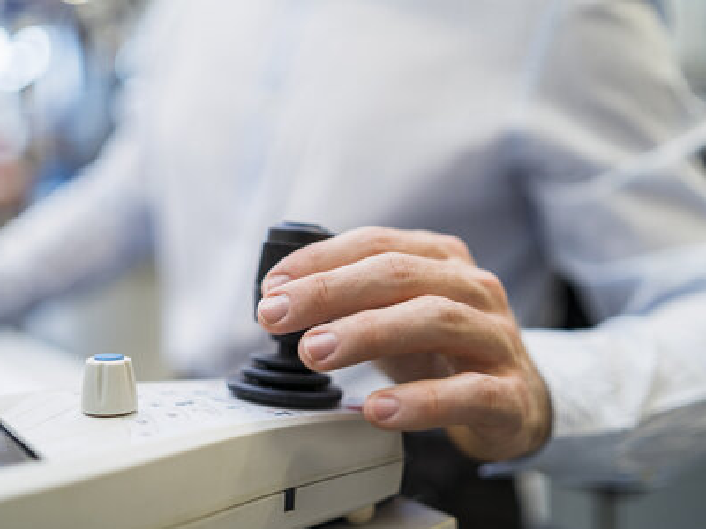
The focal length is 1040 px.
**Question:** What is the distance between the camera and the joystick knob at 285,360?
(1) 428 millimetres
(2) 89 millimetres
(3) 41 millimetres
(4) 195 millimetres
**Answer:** (1) 428 millimetres

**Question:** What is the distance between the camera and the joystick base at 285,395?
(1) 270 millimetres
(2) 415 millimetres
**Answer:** (2) 415 millimetres

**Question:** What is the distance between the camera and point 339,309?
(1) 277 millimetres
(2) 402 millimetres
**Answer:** (2) 402 millimetres

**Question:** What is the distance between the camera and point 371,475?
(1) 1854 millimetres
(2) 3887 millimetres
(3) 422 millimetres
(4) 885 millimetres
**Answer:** (3) 422 millimetres

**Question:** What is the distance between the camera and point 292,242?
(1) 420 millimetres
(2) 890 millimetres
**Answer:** (1) 420 millimetres

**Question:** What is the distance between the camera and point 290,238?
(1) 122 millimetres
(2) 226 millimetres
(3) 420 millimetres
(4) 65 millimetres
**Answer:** (3) 420 millimetres

